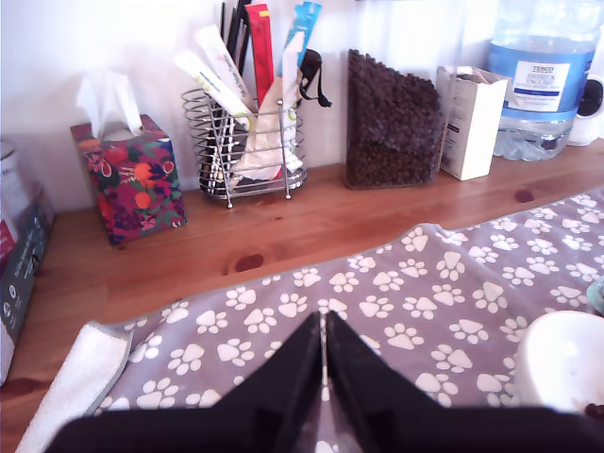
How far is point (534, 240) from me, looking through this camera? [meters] Close to 0.518 meters.
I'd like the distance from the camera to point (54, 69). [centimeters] Somewhere near 51.9 centimeters.
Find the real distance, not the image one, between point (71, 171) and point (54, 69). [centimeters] Close to 13.5 centimeters.
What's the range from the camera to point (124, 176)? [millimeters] That's 499 millimeters.
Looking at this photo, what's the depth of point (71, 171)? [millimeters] Roughly 589 millimeters.
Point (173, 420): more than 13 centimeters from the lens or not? No.
